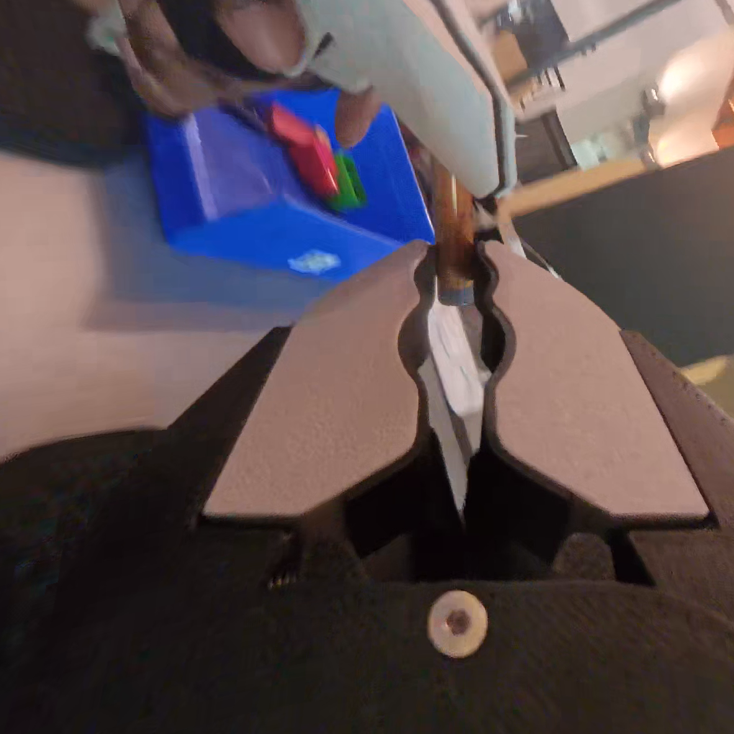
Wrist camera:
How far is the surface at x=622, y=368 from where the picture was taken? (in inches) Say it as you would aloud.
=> three inches
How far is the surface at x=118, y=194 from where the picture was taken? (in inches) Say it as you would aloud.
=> fourteen inches
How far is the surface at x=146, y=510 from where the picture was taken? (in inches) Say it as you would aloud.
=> three inches
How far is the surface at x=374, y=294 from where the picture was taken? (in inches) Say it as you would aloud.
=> four inches
